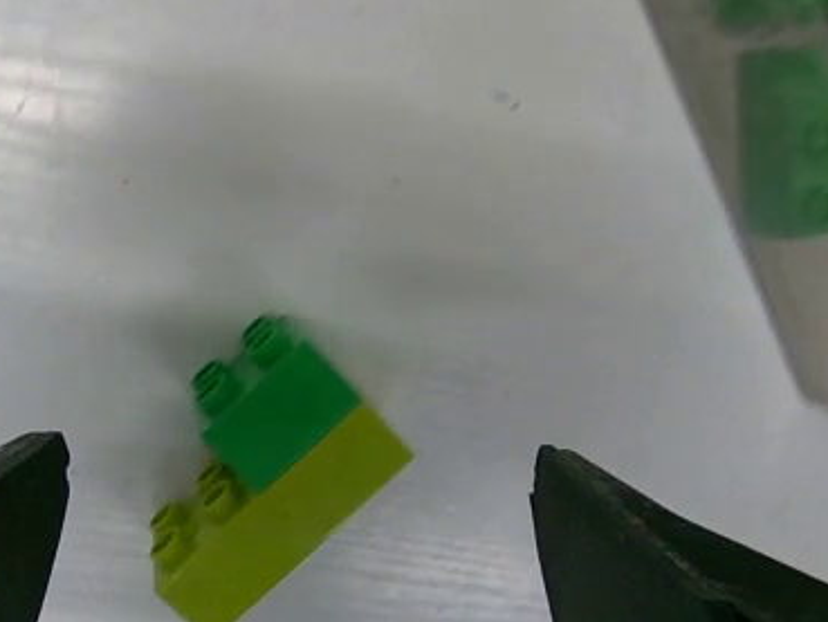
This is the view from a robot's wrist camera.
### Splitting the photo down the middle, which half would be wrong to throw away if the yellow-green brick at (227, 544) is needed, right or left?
Left.

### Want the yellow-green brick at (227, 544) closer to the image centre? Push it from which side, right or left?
Left.

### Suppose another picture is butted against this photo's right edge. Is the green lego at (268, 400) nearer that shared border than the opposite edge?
No.

